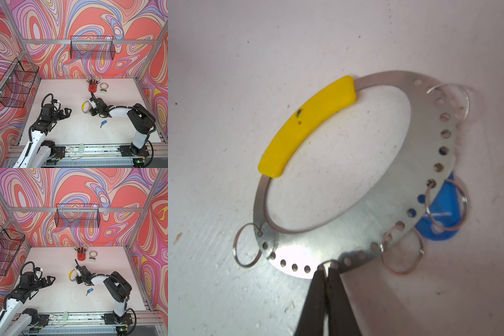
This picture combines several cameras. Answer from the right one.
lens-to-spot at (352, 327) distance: 6 centimeters.
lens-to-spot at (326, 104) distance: 13 centimeters.
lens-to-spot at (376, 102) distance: 12 centimeters.
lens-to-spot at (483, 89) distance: 11 centimeters.
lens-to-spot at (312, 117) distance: 13 centimeters.
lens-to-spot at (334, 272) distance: 9 centimeters.
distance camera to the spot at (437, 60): 12 centimeters.
